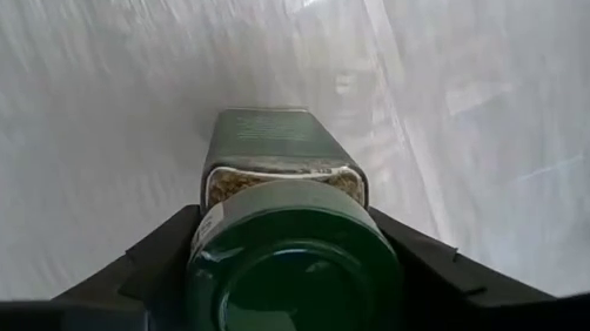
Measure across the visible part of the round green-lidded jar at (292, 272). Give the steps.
Actual size ≈ 4.1 cm
Edge pixels: (187, 272), (400, 272)
Apparent size = 400 − 187 = 213 px
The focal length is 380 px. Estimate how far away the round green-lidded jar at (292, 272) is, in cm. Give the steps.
Depth = focal length × actual size / apparent size = 380 × 4.1 / 213 = 7.3 cm
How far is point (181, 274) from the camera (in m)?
0.081
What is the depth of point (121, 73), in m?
0.169
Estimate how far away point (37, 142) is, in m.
0.179
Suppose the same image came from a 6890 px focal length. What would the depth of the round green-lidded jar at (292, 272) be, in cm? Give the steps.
Depth = focal length × actual size / apparent size = 6890 × 4.1 / 213 = 132.6 cm
